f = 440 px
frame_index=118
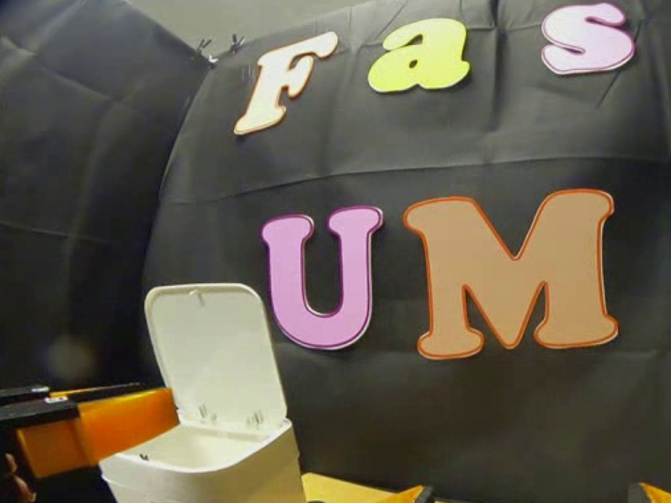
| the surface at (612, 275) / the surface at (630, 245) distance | 67 millimetres |
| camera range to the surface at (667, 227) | 554 millimetres |
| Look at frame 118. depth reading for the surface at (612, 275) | 593 millimetres |
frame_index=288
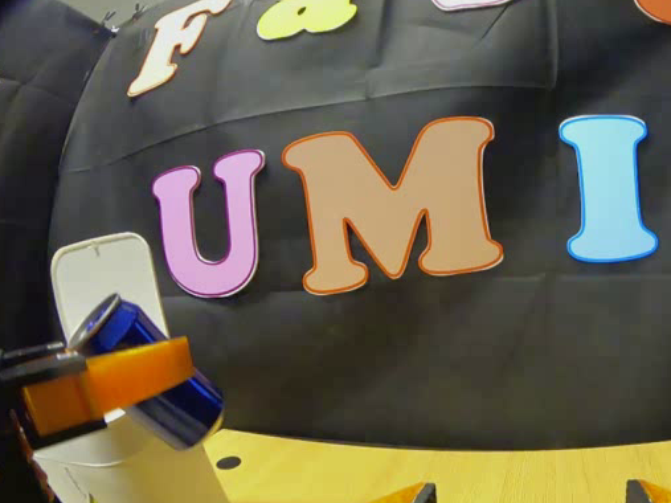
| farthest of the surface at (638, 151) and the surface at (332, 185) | the surface at (332, 185) |
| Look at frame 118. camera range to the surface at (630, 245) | 585 millimetres |
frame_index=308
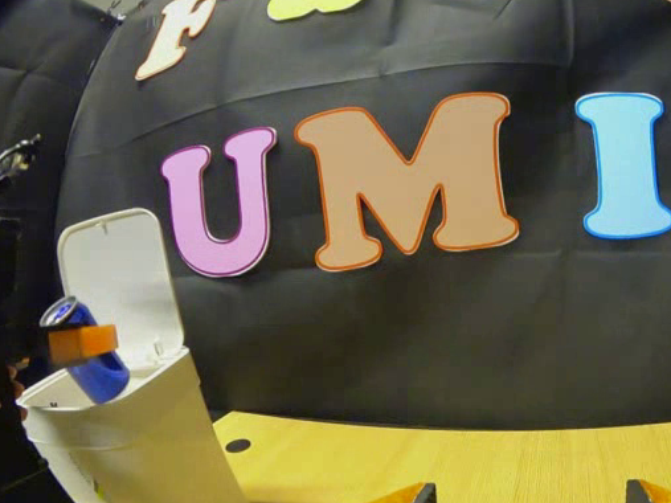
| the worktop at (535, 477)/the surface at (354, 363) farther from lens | the surface at (354, 363) |
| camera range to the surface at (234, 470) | 672 millimetres |
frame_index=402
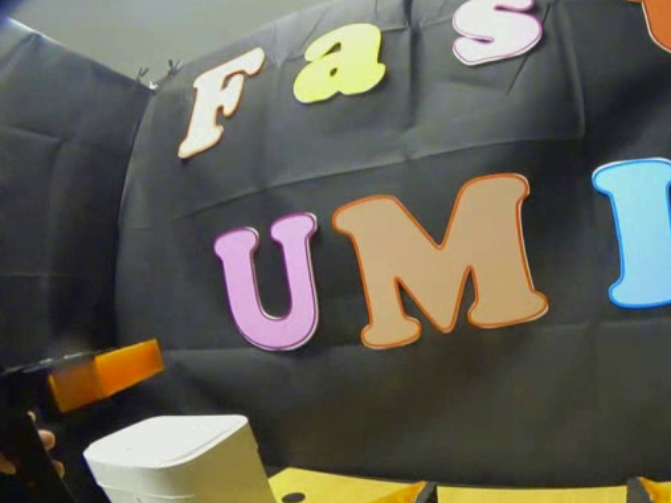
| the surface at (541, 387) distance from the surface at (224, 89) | 1172 millimetres |
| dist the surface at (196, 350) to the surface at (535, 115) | 969 millimetres |
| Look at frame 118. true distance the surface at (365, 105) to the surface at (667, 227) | 695 millimetres |
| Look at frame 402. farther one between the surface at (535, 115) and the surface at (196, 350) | the surface at (196, 350) |
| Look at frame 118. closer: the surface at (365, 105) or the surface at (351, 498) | the surface at (351, 498) |
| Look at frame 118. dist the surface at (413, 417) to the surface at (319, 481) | 308 millimetres |
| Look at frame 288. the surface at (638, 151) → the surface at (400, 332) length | 543 millimetres |
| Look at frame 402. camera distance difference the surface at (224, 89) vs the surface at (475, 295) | 424 millimetres |
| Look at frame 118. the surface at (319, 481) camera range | 849 millimetres |
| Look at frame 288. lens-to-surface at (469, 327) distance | 690 millimetres |
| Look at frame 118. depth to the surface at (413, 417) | 753 millimetres |
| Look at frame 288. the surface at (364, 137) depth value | 776 millimetres |
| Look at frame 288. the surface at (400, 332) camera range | 740 millimetres |
